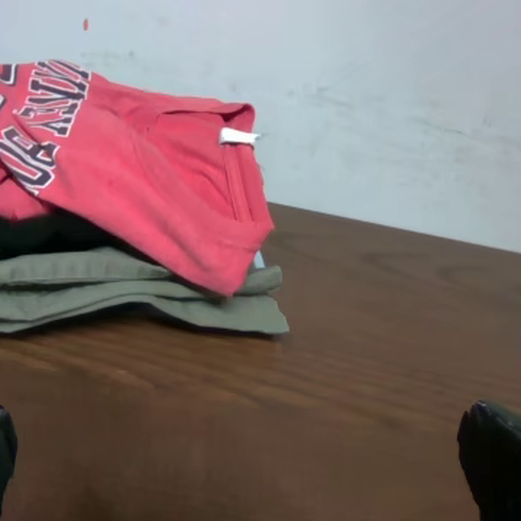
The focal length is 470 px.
sideways move to the white tag at (230, 136) - left by 0.7 cm
sideways move to the khaki garment at (9, 295) - left by 15.1 cm
the white tag at (230, 136) depth along approach from the fingertips - 29.6 cm
the khaki garment at (9, 295) distance along gripper axis - 19.5 cm
